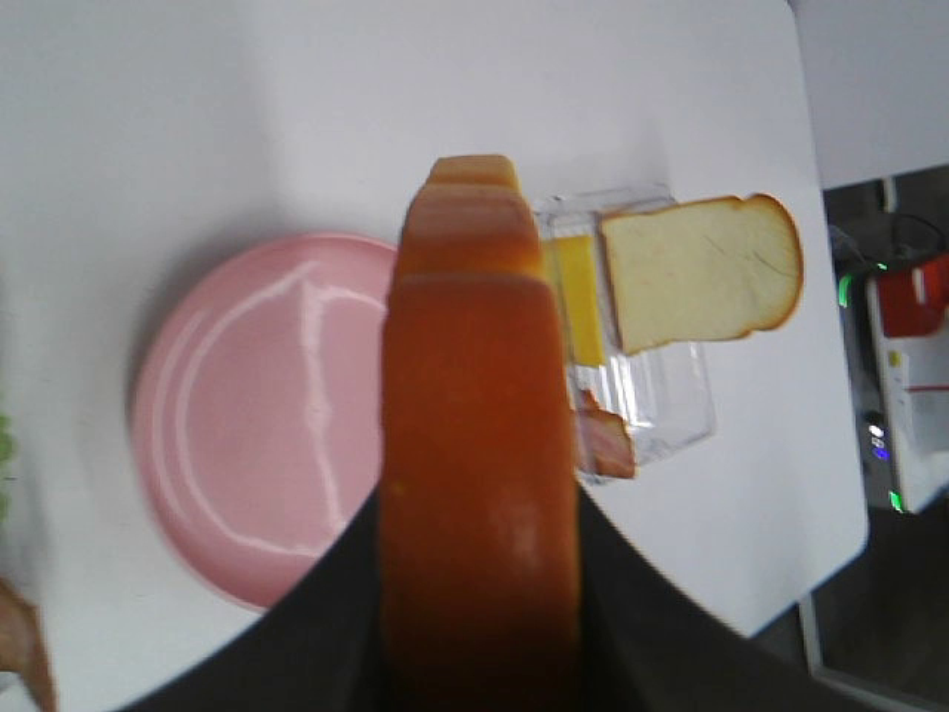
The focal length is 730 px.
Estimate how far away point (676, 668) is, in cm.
6.5
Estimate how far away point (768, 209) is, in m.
0.497
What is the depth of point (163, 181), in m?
0.384
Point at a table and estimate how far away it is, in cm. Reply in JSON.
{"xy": [223, 117], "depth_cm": 40.4}
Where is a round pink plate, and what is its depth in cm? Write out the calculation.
Location: (252, 430)
Endpoints: (243, 603), (268, 242)
Span in the image = √((268 − 243)² + (603 − 242)²) = 362 px
Real span ≈ 18.3 cm
Distance from the camera = focal length × real span ÷ span in the image = 730 × 18.3 ÷ 362 = 36.9 cm
